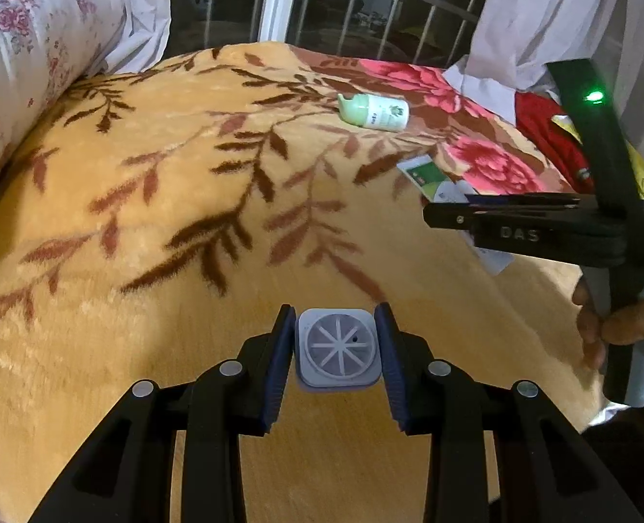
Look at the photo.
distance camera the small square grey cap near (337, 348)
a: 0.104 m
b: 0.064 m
a: 0.104 m
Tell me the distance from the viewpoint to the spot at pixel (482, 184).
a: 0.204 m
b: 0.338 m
b: 0.338 m
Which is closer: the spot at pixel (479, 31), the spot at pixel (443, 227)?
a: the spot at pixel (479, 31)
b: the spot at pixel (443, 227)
b: the spot at pixel (443, 227)
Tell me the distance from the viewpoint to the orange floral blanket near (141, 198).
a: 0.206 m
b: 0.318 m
a: 0.206 m
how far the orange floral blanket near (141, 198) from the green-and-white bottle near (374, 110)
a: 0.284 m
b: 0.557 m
a: 0.284 m
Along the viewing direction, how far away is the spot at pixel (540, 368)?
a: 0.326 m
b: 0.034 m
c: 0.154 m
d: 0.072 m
c: 0.154 m
